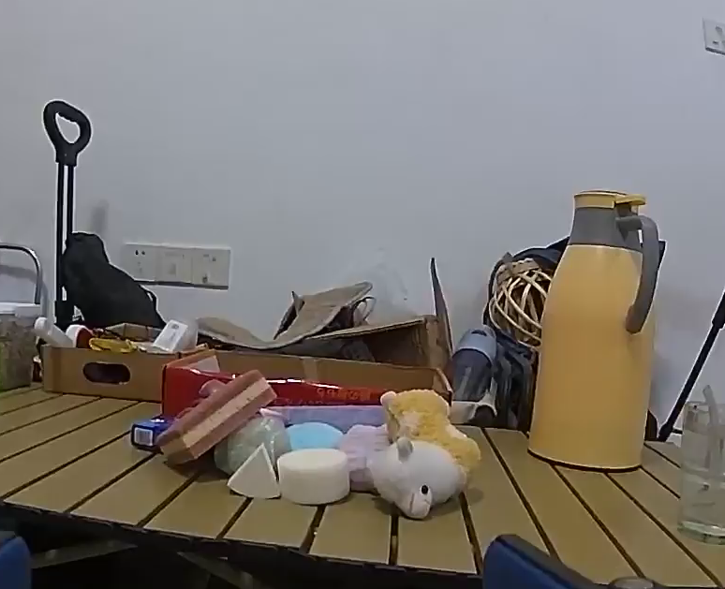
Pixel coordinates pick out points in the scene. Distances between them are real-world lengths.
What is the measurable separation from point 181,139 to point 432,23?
0.64 metres

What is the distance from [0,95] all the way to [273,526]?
60.15 inches

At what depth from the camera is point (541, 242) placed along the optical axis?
151.3cm

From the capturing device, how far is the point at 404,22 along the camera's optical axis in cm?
153.1

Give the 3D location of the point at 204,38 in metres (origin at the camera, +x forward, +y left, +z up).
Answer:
(1.544, 0.353, 0.611)

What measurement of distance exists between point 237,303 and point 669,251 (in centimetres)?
99.7

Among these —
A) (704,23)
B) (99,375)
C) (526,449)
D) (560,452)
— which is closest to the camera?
(560,452)

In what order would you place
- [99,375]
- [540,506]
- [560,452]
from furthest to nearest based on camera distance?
[99,375]
[560,452]
[540,506]

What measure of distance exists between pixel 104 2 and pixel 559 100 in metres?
1.11

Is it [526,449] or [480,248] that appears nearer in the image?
[526,449]

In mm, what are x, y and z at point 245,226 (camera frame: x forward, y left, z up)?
(1539, 257, 154)

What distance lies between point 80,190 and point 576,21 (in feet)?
4.09

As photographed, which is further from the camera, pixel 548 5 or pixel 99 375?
pixel 548 5

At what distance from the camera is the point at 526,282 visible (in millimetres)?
1370

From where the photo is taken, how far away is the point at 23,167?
1.55 metres

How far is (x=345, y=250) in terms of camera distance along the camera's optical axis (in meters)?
1.53

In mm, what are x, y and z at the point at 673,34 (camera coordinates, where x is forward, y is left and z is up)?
(1512, -774, 648)

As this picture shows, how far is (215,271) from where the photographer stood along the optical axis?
154.2 cm

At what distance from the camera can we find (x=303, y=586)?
0.52 metres

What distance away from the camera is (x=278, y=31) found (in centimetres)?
154.0

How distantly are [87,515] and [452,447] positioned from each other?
0.30 metres

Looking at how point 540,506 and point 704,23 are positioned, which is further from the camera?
point 704,23

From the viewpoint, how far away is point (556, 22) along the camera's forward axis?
4.991 feet
